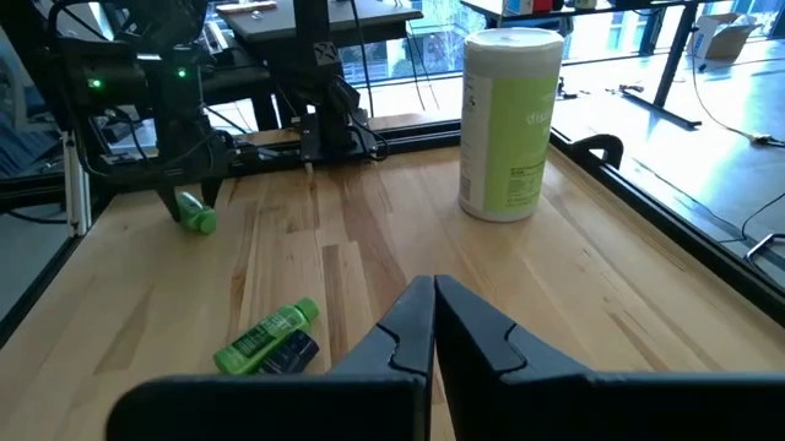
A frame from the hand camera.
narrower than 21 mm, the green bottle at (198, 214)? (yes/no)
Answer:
No.
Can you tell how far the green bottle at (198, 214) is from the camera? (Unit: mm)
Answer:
The green bottle at (198, 214) sits about 510 mm away.
